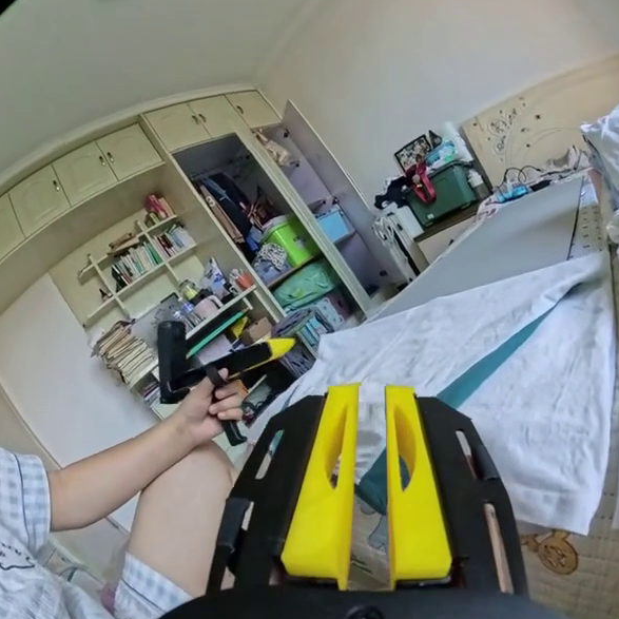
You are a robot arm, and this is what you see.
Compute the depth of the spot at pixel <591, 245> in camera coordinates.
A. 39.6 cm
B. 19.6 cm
A.
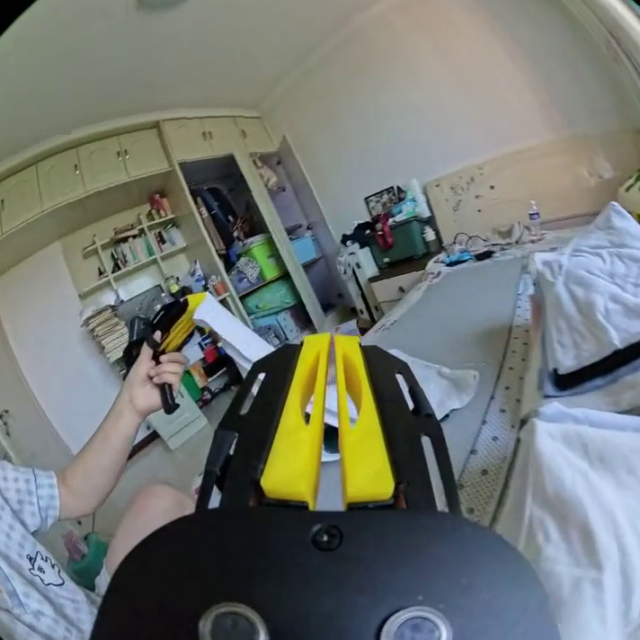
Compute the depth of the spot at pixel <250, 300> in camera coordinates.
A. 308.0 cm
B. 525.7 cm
A.
